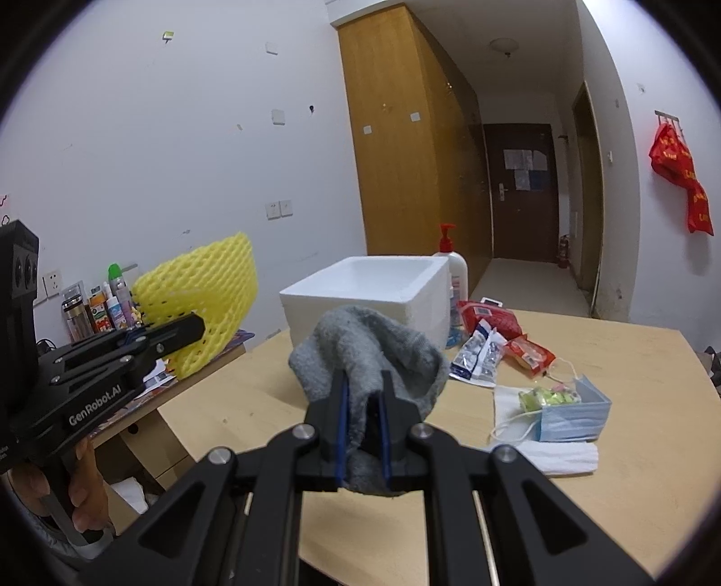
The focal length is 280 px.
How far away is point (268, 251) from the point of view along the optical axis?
1.305 meters

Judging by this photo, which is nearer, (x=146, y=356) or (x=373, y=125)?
(x=146, y=356)

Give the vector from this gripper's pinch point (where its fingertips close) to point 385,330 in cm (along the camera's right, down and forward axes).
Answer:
(1.0, -2.5, 0.3)

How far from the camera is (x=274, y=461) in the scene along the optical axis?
0.060 meters

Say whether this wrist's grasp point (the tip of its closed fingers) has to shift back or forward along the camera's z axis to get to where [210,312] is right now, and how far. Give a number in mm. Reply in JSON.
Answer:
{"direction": "forward", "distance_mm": 39}

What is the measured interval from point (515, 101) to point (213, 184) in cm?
404.6

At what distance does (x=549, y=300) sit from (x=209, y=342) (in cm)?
283.0

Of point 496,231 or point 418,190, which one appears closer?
point 418,190

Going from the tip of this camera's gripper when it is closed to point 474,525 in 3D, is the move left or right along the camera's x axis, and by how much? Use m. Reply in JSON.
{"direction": "right", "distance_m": 0.022}

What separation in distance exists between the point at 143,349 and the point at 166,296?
39 millimetres

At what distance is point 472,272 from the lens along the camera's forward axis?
2.556 m

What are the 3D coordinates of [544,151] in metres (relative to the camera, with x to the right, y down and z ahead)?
(2.546, -2.159, 2.747)

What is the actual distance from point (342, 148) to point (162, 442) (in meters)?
1.853

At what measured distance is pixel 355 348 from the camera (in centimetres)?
11.7

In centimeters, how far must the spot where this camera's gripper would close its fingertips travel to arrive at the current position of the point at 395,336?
2.7

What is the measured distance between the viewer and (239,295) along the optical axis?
189 millimetres

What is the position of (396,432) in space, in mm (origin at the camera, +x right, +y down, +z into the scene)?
(10, 37, 74)

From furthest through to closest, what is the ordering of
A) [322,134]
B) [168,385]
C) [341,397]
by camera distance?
[322,134] → [168,385] → [341,397]

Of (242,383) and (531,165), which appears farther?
(531,165)

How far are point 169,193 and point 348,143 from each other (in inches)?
50.60

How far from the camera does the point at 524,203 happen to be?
323.9 centimetres

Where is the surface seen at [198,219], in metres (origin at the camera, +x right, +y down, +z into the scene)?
(-0.674, -0.361, 0.964)

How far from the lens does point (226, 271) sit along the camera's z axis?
7.00 inches

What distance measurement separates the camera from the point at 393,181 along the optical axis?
170.3cm

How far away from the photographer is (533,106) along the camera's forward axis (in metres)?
2.518

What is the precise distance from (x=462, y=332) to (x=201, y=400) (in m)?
0.467

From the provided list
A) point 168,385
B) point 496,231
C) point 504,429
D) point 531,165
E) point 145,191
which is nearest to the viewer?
point 504,429
